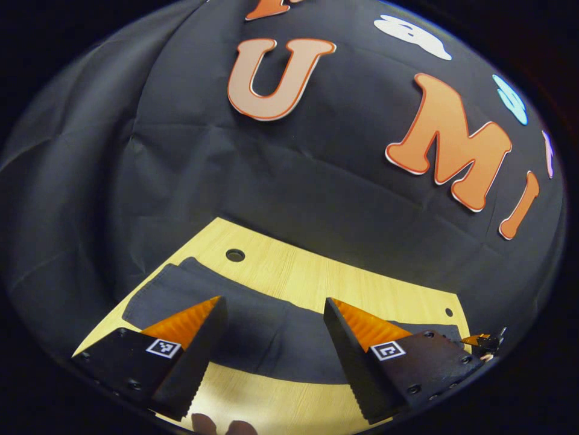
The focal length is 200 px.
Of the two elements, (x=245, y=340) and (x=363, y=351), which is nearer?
(x=363, y=351)

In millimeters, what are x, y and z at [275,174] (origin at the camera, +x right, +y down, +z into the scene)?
(-38, -131, 512)

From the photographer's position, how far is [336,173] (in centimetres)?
46.1

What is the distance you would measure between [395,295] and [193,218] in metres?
0.761

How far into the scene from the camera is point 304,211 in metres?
0.549

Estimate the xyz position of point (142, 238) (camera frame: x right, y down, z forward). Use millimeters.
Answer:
(-584, 92, 601)

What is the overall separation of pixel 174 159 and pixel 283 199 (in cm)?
37.0

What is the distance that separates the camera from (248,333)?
29.6 centimetres

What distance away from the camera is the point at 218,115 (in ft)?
1.414

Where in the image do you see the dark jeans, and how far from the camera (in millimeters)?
(253, 329), 309 millimeters

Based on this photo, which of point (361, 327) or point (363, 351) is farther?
point (361, 327)

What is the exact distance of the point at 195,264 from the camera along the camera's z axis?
416 millimetres

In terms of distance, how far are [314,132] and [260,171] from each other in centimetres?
19.5

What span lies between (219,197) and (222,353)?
0.504 m

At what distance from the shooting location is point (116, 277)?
61.4 cm

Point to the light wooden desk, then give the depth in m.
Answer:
(313, 278), 0.513 m

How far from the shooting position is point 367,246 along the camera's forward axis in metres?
0.554

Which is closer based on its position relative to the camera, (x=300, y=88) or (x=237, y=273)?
(x=300, y=88)

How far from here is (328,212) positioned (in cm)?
52.9
